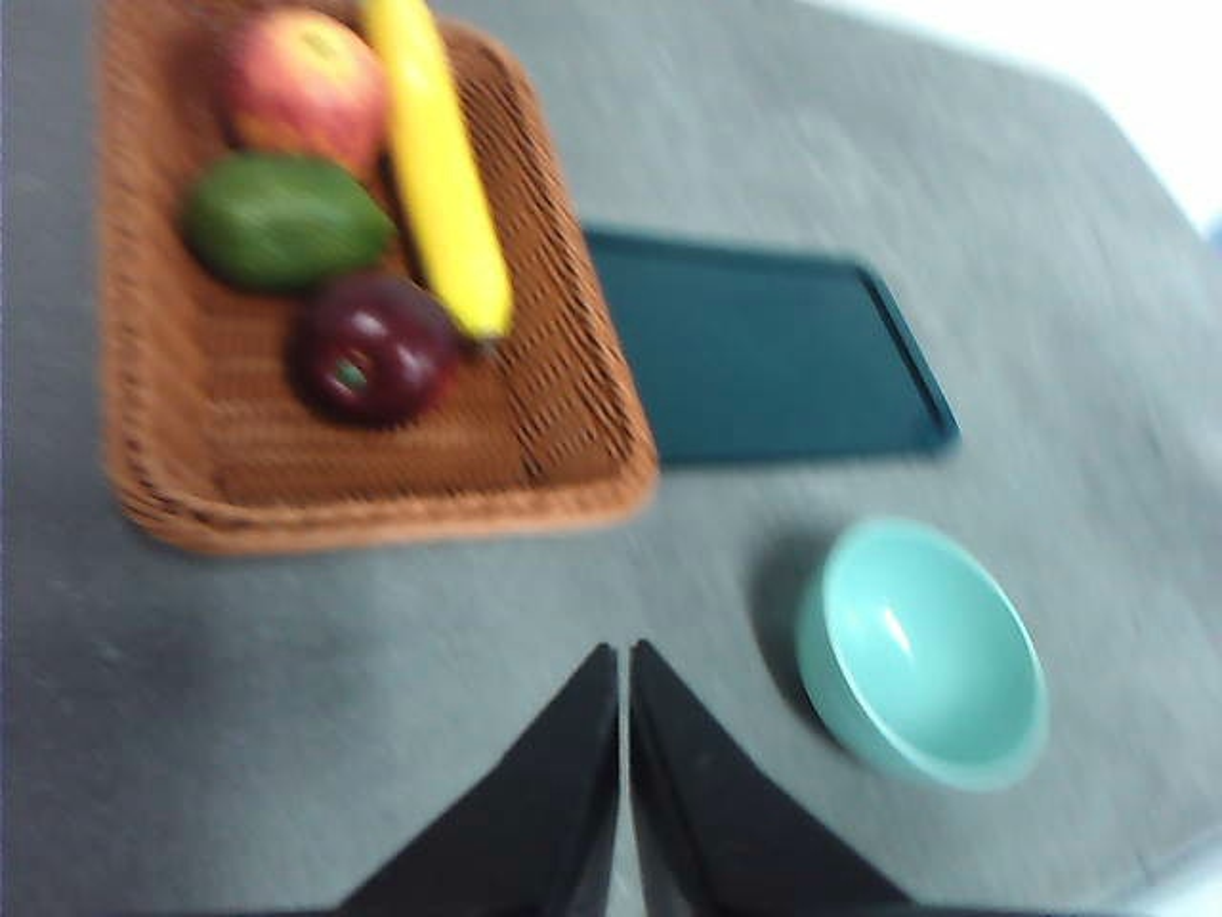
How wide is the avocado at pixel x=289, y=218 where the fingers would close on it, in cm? approximately 5.6 centimetres
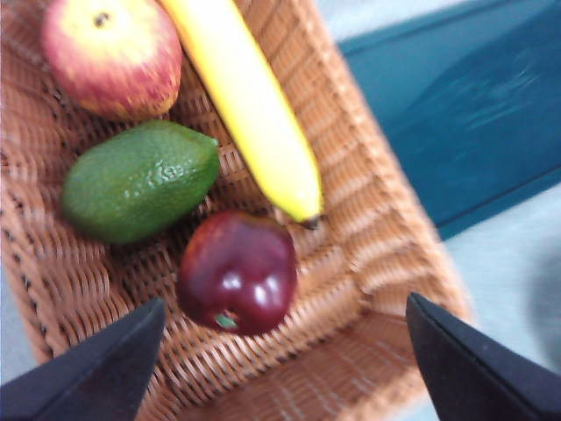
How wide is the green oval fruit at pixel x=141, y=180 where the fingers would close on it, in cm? approximately 5.3 centimetres
